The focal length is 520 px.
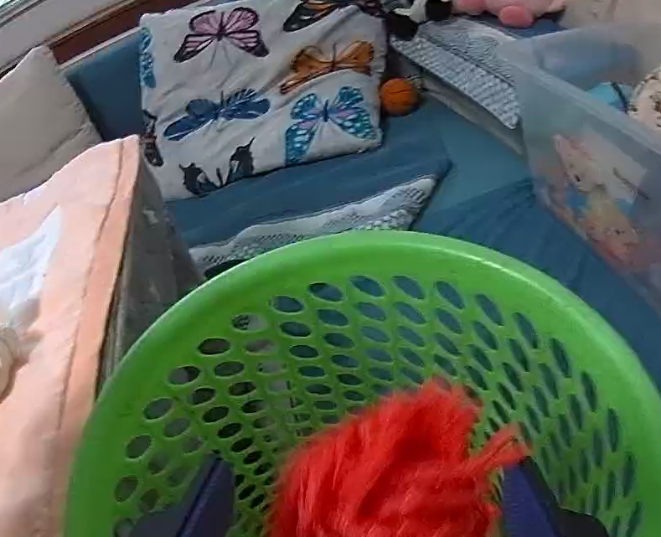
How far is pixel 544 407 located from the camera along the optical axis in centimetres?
26.1

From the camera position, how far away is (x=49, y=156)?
110.7 centimetres

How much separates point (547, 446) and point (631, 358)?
0.10 metres

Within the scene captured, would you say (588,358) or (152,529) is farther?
(588,358)

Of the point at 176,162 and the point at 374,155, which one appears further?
the point at 176,162

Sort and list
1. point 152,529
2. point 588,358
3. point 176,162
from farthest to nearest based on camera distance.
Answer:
point 176,162, point 588,358, point 152,529

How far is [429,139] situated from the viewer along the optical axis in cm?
101.4

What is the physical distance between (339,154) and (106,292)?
0.77 metres

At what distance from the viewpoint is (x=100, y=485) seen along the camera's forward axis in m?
0.21

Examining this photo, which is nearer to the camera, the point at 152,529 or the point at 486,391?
the point at 152,529

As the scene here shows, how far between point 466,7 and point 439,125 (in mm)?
271

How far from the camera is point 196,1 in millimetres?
1381

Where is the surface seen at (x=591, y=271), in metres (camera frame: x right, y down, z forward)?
(0.346, -0.003, 0.626)

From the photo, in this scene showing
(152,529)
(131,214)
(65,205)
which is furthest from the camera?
(65,205)

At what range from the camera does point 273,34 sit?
110.6cm

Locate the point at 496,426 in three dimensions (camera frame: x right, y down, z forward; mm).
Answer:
(110, 104, 318)

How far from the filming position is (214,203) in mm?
1056

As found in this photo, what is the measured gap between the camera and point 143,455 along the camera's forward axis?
244 millimetres

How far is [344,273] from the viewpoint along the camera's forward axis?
292 mm

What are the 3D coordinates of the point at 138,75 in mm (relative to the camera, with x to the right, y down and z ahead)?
(-482, -491, 1173)

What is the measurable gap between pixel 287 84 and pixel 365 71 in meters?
0.18

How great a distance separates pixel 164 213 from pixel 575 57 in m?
0.63

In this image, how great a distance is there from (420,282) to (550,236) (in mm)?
499
